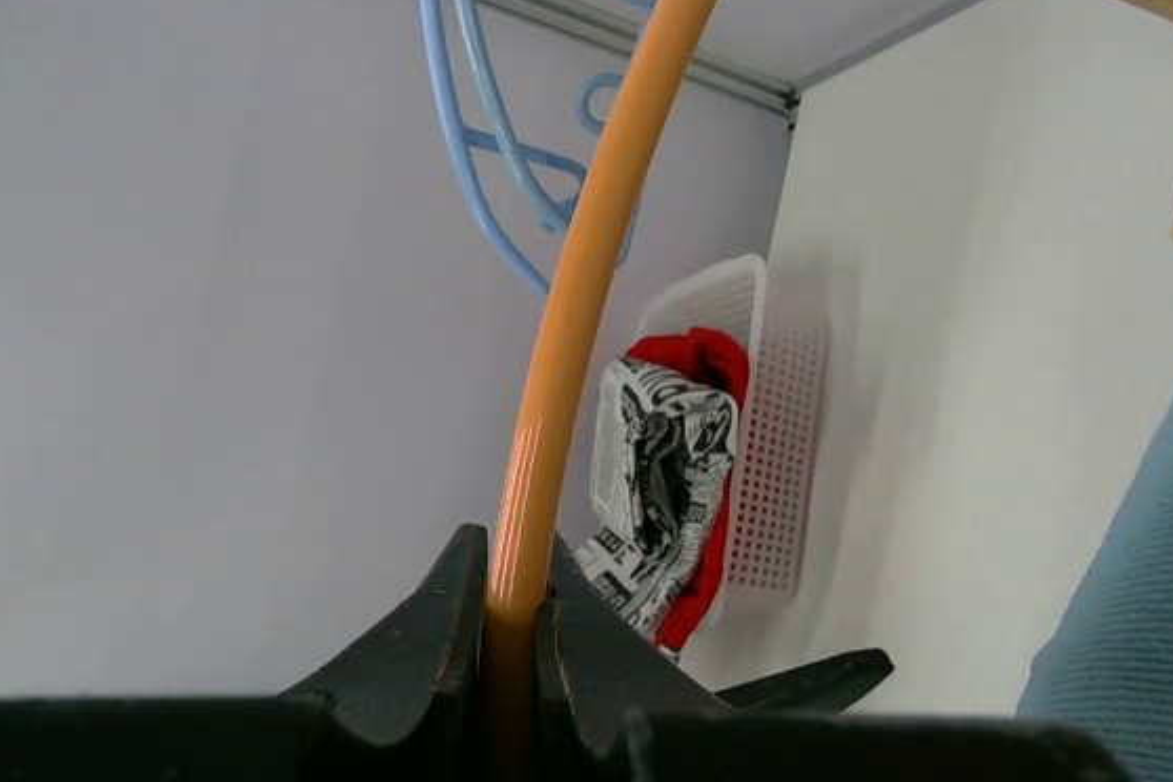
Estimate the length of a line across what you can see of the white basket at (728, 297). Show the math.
Real size ~ 31.8 cm
Opposite edges: (720, 264), (791, 597)
Size in pixels = sqrt((791 - 720)**2 + (597 - 264)**2) = 340 px
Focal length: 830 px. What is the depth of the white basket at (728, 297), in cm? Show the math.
Depth = focal length * real size / size in pixels = 830 * 31.8 / 340 = 77.6 cm
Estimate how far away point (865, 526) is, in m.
0.686
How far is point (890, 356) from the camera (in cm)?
69.9
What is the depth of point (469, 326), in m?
0.907
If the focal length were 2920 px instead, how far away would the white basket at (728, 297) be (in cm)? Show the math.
Depth = focal length * real size / size in pixels = 2920 * 31.8 / 340 = 273.1 cm
